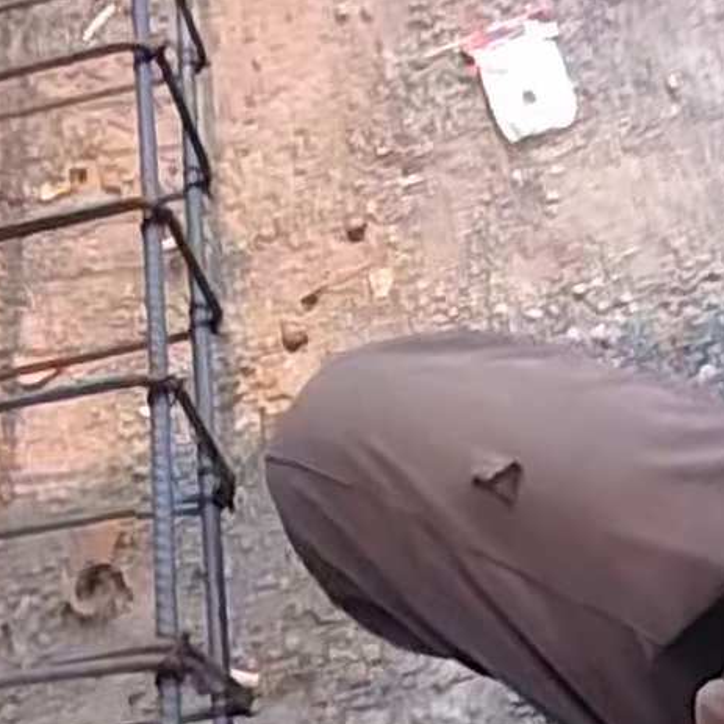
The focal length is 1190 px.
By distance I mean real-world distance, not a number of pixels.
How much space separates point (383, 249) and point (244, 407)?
168 millimetres

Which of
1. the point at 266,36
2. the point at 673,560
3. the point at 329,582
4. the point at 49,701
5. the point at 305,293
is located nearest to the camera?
the point at 673,560

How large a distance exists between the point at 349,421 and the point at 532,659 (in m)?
0.134

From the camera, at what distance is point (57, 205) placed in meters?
1.002

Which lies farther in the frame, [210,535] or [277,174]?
[277,174]

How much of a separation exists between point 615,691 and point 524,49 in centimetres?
64.1

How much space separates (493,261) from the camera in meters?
0.934

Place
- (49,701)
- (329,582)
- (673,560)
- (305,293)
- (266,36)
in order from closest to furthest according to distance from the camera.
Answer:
(673,560), (329,582), (49,701), (305,293), (266,36)

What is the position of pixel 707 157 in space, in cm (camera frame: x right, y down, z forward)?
(27.8, -16.5, 94.4)

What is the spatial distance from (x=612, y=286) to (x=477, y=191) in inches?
5.48

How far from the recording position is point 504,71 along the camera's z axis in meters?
0.990

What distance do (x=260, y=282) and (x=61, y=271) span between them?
6.19 inches

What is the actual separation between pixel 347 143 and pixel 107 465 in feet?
1.074

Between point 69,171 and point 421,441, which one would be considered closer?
point 421,441

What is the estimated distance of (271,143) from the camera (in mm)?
1003

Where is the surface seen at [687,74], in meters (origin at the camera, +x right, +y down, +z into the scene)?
(0.271, -0.240, 0.979)

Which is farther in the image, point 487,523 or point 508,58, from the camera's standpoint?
point 508,58

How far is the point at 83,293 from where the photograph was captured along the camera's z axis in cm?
95.7

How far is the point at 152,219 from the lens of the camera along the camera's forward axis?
2.007 feet

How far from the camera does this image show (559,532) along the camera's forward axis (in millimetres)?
502

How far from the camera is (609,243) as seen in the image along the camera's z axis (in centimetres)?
91.9

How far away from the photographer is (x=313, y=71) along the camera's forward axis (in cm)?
102.7

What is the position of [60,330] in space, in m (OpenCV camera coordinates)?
(-0.232, -0.024, 0.948)
